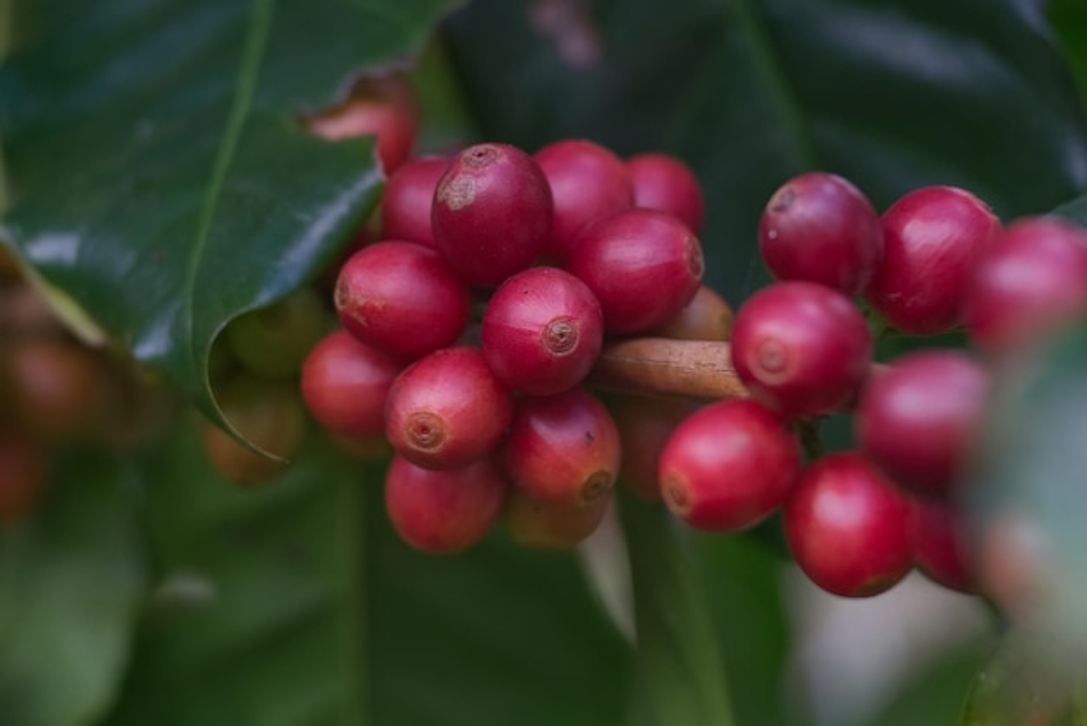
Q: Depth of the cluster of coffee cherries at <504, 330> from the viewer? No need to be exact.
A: approx. 23 cm
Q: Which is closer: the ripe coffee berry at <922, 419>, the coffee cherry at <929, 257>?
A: the ripe coffee berry
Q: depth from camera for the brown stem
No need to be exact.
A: approx. 23 cm
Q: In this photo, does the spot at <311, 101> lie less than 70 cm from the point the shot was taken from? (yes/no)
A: yes
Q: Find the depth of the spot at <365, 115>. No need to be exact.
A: approx. 28 cm
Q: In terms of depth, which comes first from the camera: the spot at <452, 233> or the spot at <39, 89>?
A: the spot at <452, 233>
